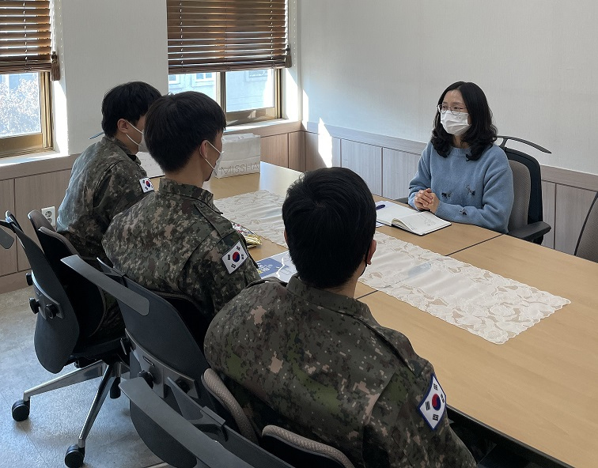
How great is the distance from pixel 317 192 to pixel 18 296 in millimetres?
3207

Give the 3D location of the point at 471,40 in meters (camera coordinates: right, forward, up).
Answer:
(1.03, 4.02, 1.16)

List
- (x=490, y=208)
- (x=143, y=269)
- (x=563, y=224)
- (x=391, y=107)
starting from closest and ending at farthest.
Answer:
(x=143, y=269) → (x=490, y=208) → (x=563, y=224) → (x=391, y=107)

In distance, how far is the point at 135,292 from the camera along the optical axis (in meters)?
1.58

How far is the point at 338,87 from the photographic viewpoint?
5020mm

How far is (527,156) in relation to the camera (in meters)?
3.03

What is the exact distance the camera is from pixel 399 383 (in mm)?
1125

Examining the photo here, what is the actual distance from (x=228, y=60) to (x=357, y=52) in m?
0.94

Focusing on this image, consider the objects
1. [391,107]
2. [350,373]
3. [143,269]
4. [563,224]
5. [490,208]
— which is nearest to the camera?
[350,373]

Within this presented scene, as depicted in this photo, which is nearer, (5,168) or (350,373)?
(350,373)

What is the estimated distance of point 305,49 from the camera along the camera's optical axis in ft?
17.2

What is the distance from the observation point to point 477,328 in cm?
192

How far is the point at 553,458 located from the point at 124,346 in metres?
1.27

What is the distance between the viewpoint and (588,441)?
4.62 feet

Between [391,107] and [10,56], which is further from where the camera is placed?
[391,107]

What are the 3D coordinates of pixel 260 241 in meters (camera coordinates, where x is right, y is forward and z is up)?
(-0.15, 2.67, -0.03)

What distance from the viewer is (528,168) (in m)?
3.01

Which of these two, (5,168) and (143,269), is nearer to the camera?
(143,269)

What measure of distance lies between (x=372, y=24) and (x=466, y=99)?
75.8 inches

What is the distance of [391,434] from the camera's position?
1.08 meters

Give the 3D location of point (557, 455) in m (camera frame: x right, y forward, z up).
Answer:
(0.53, 1.37, -0.45)

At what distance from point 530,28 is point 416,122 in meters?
0.98

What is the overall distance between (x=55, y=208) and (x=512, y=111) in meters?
2.75
